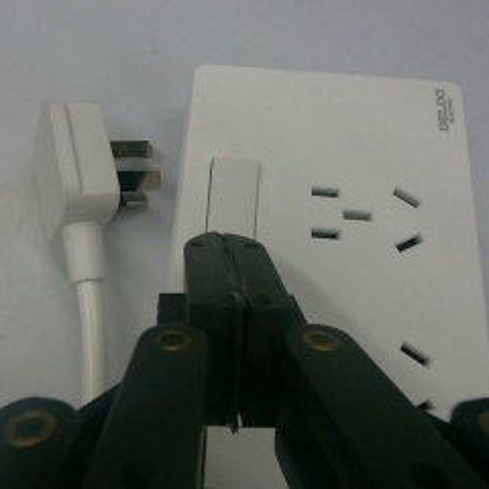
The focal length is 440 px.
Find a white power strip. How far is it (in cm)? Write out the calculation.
Pixel: (324, 168)
Opposite edges: (175, 230), (478, 252)
Size in the image = sqrt((478 - 175)**2 + (252 - 230)**2) = 304 px
True size ~ 8.3 cm
Depth = focal length * true size / size in the image = 440 * 8.3 / 304 = 12.0 cm
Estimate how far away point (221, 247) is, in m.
0.094
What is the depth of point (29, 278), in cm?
14.8
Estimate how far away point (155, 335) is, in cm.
7.3
